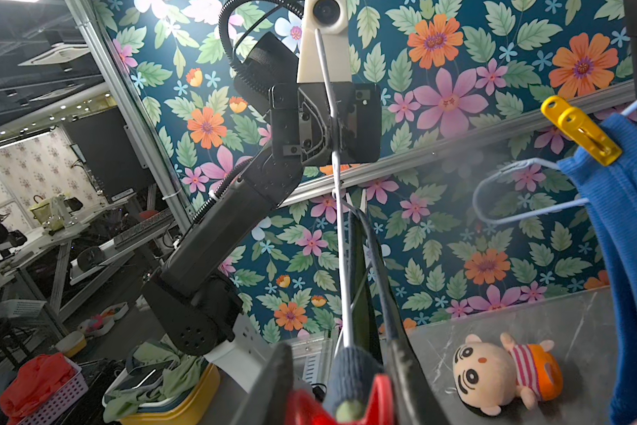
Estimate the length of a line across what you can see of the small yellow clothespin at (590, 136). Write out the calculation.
Real span ≈ 5.7 cm
Edges: (546, 99), (616, 159)
Span in pixels = √((616 - 546)² + (159 - 99)²) = 92 px
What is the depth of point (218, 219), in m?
0.422
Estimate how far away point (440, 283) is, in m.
0.829
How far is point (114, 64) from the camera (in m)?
0.716
